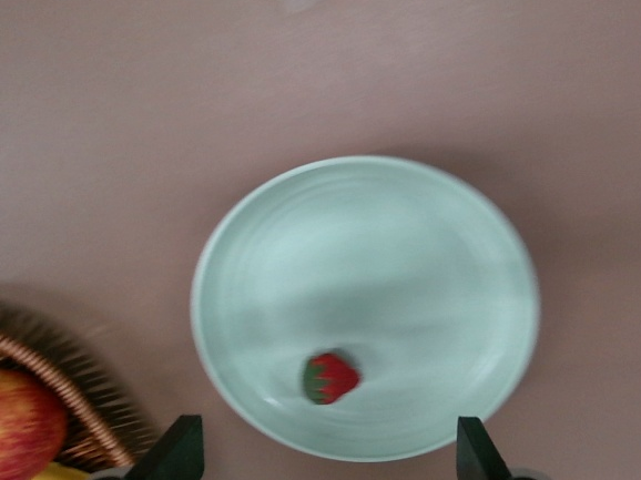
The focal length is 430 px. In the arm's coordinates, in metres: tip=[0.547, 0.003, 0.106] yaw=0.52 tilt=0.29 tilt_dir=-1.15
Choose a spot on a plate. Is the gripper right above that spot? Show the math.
Plate: at (373, 258)
Where the gripper would land: (346, 299)
Error right in the image ≈ 0.018 m
Error up in the image ≈ 0.027 m
Image right, in the arm's axes = (cos(yaw), sin(yaw)) = (cos(0.52), sin(0.52)) = (0.868, 0.497)
Image up, in the arm's axes = (-sin(yaw), cos(yaw)) = (-0.497, 0.868)
Move = error right × image right + error up × image up = 0.018 × (0.868, 0.497) + 0.027 × (-0.497, 0.868) = (0.002, 0.032) m
Target = tip + move = (0.547, 0.003) + (0.002, 0.032) = (0.549, 0.035) m
Length of the move = √(0.002² + 0.032²) = 0.032 m
Lined up (within 0.02 m)? 0.032 ≥ 0.02, so no
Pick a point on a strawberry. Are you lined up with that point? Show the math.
Strawberry: at (331, 377)
Where the gripper would land: (346, 299)
Error right in the image ≈ -0.009 m
Error up in the image ≈ -0.041 m
Image right, in the arm's axes = (cos(yaw), sin(yaw)) = (cos(0.52), sin(0.52)) = (0.868, 0.497)
Image up, in the arm's axes = (-sin(yaw), cos(yaw)) = (-0.497, 0.868)
Move = error right × image right + error up × image up = -0.009 × (0.868, 0.497) + (-0.041) × (-0.497, 0.868) = (0.013, -0.040) m
Target = tip + move = (0.547, 0.003) + (0.013, -0.040) = (0.560, -0.037) m
Length of the move = √(0.013² + (-0.040)²) = 0.042 m
Lined up (within 0.02 m)? 0.042 ≥ 0.02, so no
